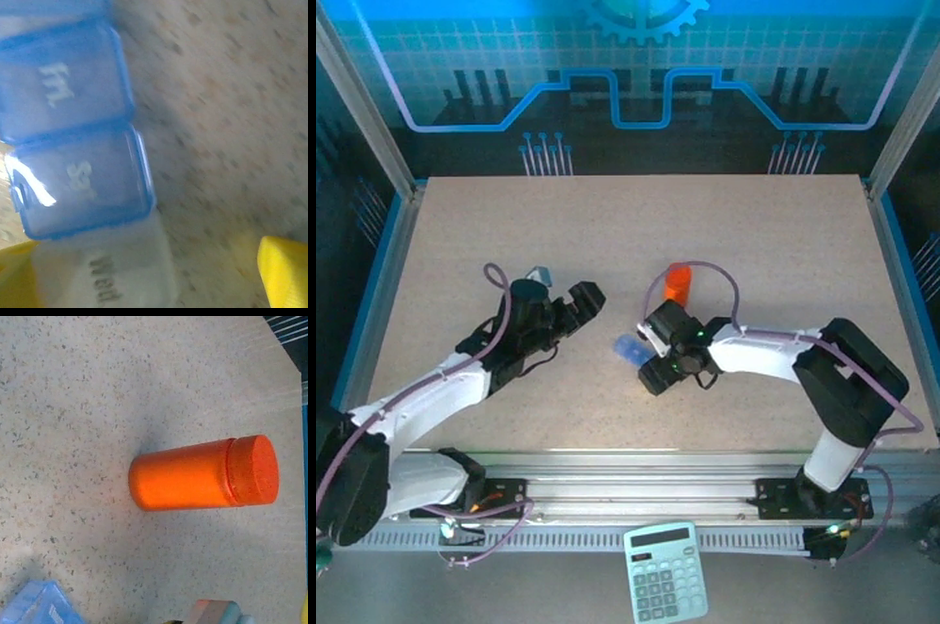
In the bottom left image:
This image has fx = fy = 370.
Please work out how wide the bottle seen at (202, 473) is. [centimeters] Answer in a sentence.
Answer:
To fit around the bottle seen at (202, 473), the fingers should spread 4.9 centimeters.
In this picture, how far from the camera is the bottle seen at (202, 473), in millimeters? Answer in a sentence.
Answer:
The distance from the camera to the bottle seen at (202, 473) is 268 millimeters.
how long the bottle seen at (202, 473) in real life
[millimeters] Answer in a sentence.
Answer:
Taking its longest dimension, the bottle seen at (202, 473) measures about 117 millimeters.
